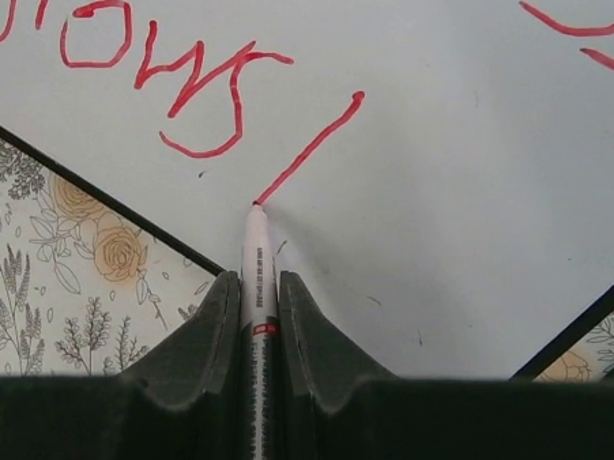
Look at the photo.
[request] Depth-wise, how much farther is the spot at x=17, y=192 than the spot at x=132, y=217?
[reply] Around 0.049 m, I think.
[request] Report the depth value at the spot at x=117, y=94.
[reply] 0.196 m.
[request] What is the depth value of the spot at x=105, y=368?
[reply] About 0.253 m from the camera.
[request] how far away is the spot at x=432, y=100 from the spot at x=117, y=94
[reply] Around 0.115 m, point to point.
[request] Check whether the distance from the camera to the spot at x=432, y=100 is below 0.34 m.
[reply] Yes.
